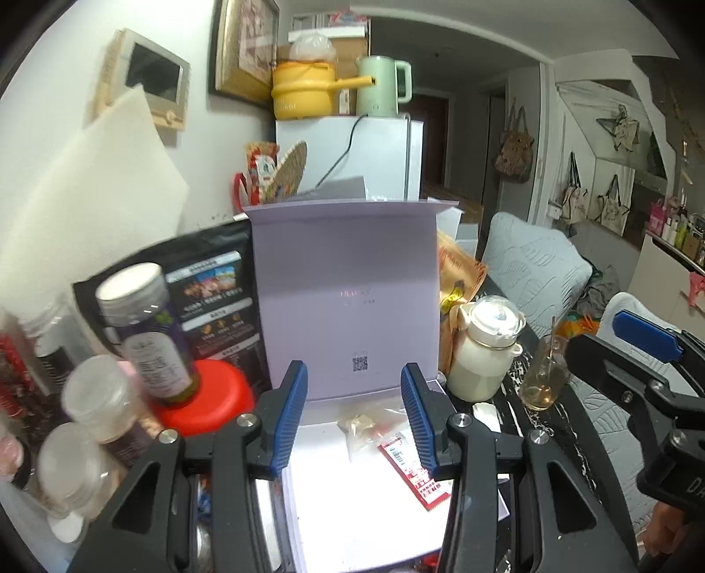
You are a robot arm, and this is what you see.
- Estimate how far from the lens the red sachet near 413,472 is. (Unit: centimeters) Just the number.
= 27.9
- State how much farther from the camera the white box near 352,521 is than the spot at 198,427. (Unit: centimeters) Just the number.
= 4.5
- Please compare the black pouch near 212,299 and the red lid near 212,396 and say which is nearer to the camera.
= red lid
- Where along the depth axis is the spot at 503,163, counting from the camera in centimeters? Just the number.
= 176.2
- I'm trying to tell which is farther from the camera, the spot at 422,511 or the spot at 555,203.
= spot at 555,203
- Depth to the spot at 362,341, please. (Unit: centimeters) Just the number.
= 32.4
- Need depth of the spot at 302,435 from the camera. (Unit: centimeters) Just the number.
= 33.3
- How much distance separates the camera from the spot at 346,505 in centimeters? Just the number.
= 25.0
